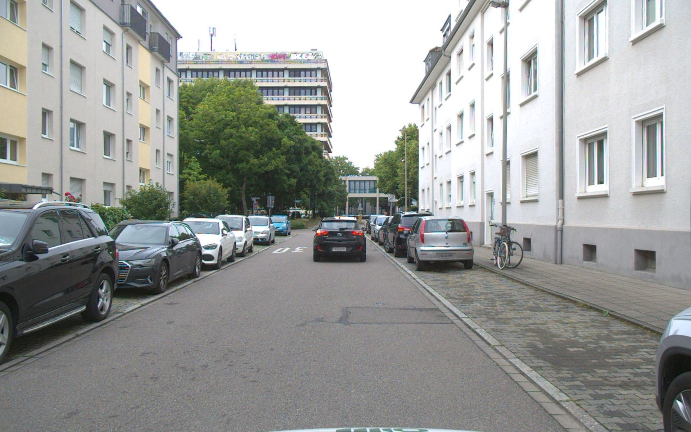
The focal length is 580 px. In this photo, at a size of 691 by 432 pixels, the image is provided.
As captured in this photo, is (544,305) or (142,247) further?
(142,247)

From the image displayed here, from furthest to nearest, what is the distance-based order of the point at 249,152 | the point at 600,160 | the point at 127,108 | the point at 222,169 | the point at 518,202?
the point at 222,169 > the point at 249,152 > the point at 127,108 > the point at 518,202 > the point at 600,160

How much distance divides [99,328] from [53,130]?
20904mm

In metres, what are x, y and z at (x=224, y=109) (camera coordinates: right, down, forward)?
(-14.62, -11.27, 66.75)

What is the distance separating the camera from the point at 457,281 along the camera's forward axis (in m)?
13.7

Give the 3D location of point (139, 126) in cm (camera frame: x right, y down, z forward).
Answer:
(-1370, -531, 3753)

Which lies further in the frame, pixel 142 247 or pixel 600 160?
pixel 600 160

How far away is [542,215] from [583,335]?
422 inches

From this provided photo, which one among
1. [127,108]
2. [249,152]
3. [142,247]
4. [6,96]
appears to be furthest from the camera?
[249,152]

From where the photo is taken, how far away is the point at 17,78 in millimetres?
24076

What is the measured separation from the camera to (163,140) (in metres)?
42.7

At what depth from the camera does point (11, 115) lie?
23012 mm

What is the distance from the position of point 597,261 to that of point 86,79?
26182 millimetres

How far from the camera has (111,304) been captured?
9.48 m

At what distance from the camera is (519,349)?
22.0 ft

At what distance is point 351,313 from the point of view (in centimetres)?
919

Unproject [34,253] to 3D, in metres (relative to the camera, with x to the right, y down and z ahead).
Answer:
(-3.83, 0.47, 7.03)

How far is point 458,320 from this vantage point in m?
8.67

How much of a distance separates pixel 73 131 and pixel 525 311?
26.3m

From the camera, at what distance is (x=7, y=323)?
6493mm

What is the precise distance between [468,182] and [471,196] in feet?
2.38

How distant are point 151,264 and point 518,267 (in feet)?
31.2
